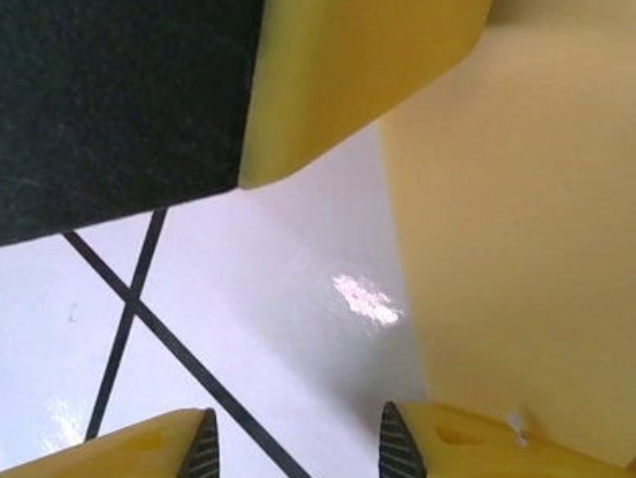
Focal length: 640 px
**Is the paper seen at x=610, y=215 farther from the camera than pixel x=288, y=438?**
No

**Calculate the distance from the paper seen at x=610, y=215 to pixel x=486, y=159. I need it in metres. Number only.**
0.017

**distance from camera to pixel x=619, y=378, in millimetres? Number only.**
80

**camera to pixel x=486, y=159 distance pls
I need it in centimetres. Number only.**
8.6

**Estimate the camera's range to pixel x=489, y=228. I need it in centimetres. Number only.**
8.7

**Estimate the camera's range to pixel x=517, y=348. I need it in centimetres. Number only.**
8.7

